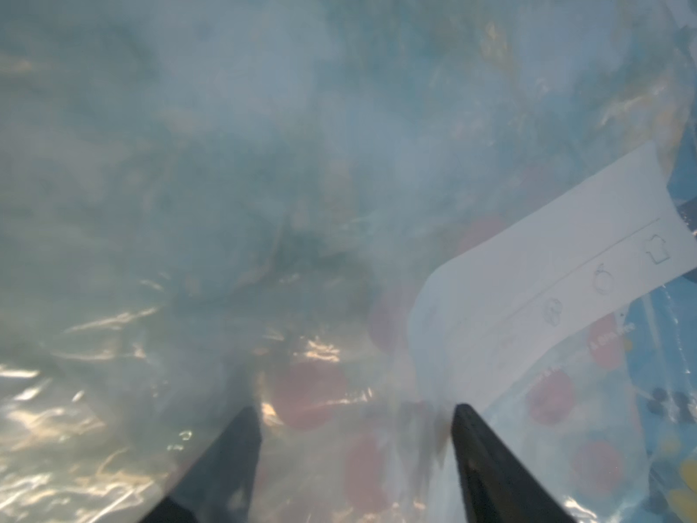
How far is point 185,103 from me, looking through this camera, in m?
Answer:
That's 0.077 m.
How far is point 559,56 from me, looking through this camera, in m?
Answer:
That's 0.143 m.
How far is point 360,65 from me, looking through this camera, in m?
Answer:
That's 0.096 m.
